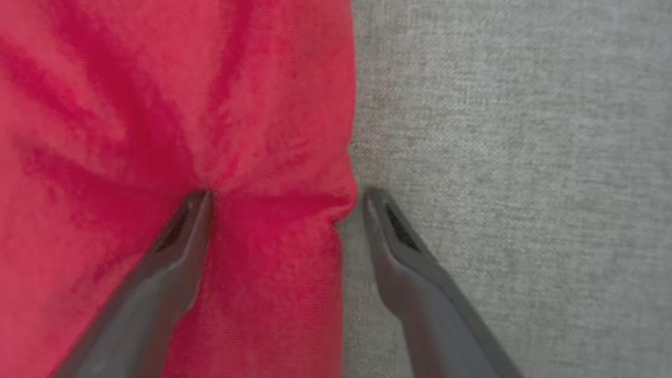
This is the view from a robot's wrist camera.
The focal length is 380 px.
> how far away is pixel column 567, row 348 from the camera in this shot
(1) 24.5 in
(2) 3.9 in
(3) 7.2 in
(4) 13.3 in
(2) 3.9 in
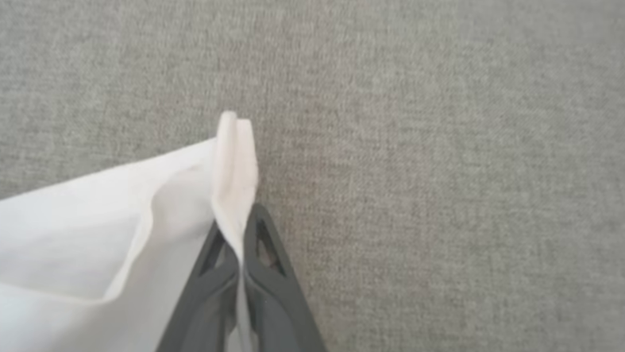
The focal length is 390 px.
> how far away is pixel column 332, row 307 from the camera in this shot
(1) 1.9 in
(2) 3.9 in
(2) 3.9 in
